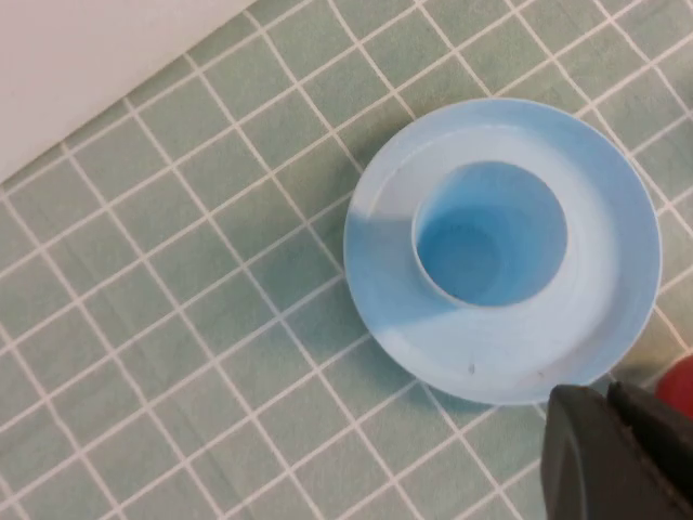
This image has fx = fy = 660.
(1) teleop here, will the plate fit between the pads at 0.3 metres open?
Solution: yes
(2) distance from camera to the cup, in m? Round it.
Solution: around 0.42 metres
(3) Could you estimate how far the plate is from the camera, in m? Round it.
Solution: around 0.42 metres
